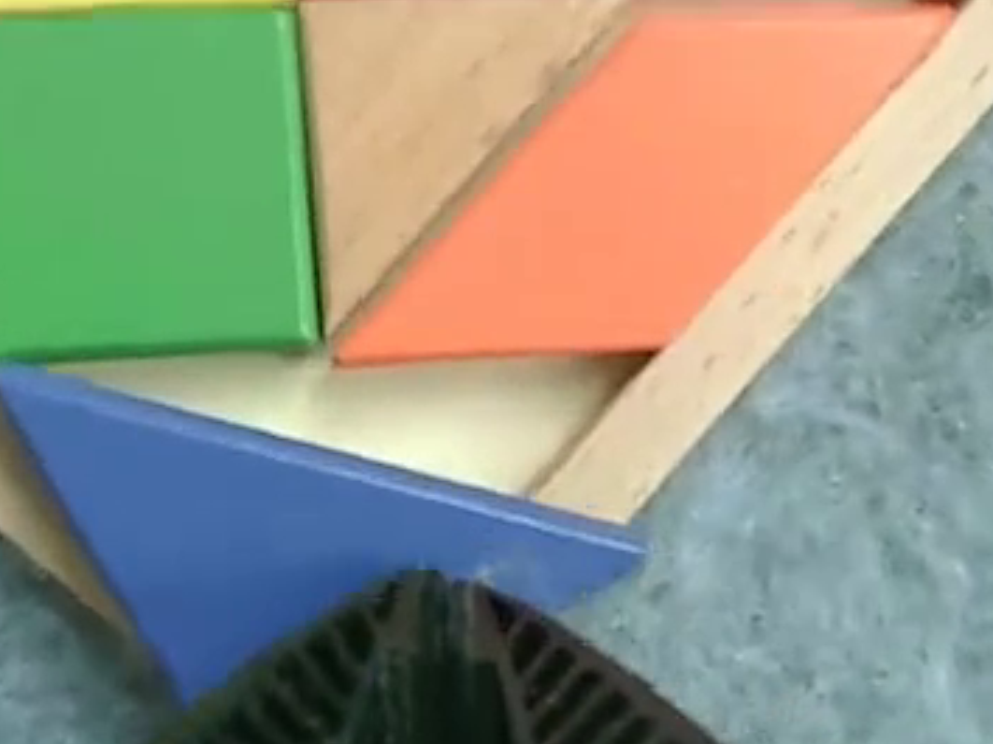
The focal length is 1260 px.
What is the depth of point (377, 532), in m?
0.125
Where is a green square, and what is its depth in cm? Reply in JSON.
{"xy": [124, 178], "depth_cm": 12.8}
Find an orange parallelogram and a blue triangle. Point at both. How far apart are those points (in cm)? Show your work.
Orange parallelogram: pixel (638, 164), depth ≈ 13.4 cm
Blue triangle: pixel (279, 526), depth ≈ 12.4 cm
Offset across the image ≈ 5.2 cm
Depth offset = 13.4 - 12.4 = 1.0 cm
Total distance = √(offset across the image² + depth offset²) = √(5.2² + 1.0²) = 5.3 cm
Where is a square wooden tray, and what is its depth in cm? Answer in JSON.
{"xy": [834, 203], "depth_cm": 13.6}
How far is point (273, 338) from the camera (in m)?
0.129
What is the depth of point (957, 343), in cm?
14.6
